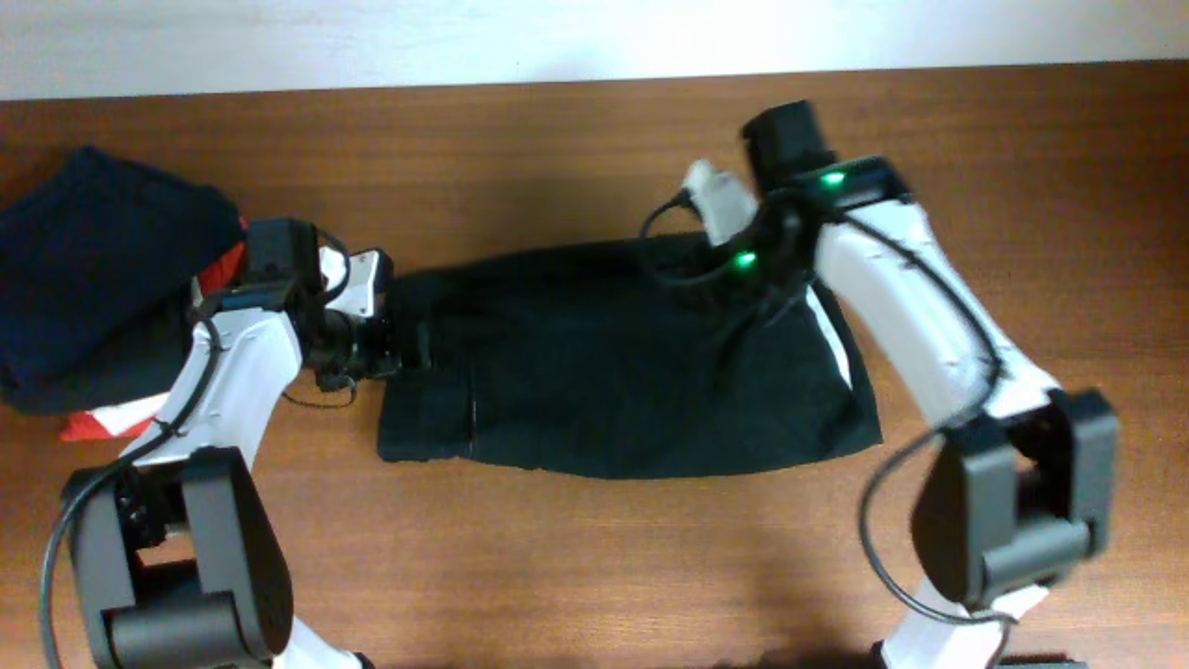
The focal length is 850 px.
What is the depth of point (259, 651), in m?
0.47
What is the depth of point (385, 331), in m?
0.80
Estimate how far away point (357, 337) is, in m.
0.78
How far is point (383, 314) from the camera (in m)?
0.80
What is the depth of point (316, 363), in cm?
74.3
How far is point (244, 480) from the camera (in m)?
0.47
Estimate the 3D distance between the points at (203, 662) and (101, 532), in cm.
9.0
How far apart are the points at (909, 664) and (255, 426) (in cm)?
51.3
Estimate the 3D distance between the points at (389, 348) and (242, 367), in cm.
24.2
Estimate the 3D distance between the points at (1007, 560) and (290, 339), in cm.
49.8
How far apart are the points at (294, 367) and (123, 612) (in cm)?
21.6
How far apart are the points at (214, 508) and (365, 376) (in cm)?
35.5
